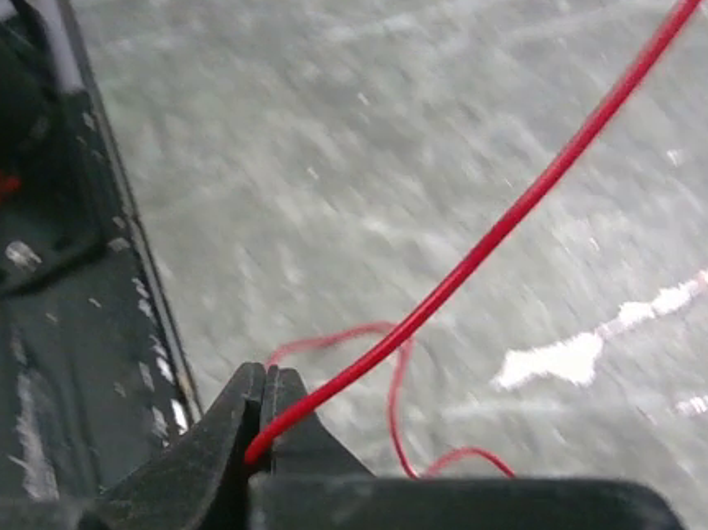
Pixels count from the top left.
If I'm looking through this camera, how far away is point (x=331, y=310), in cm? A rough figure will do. Approx. 28 cm.
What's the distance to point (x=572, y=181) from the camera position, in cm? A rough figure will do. Approx. 29 cm.
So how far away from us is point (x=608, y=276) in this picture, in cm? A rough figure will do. Approx. 27 cm.
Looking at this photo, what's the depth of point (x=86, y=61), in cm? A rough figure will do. Approx. 40 cm.
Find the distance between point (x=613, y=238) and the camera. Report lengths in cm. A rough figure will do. Approx. 27 cm.
